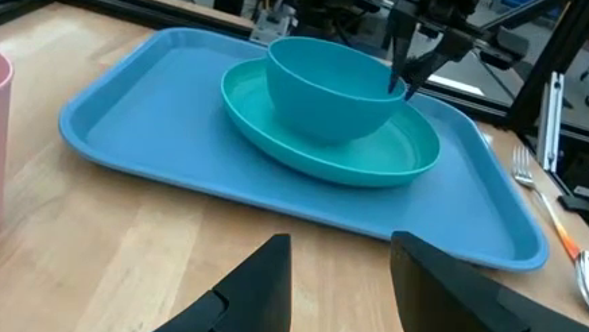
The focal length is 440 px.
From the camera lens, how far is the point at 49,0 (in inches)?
24.70

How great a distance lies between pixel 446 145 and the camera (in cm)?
57.6

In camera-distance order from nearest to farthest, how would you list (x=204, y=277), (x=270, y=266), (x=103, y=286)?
1. (x=270, y=266)
2. (x=103, y=286)
3. (x=204, y=277)

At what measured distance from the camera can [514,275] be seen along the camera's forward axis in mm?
391

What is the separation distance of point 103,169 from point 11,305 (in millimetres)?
140

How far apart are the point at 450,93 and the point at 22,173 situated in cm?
62.9

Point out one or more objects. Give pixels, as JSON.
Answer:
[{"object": "blue-green bowl", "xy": [328, 89]}]

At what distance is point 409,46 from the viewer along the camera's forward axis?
434 millimetres

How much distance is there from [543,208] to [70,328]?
0.51m

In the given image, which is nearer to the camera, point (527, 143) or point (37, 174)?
point (37, 174)

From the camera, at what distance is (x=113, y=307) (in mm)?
262

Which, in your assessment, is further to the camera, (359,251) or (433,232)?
(433,232)

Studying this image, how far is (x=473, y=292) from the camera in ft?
0.23

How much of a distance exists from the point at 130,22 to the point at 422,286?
0.67m

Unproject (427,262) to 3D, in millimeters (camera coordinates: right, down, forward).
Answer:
(26, 19, 86)

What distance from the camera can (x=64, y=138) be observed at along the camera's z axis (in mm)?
347

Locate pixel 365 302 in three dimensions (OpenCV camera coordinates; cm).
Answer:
(5.2, 10.0, 31.7)

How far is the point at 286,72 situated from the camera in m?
0.42
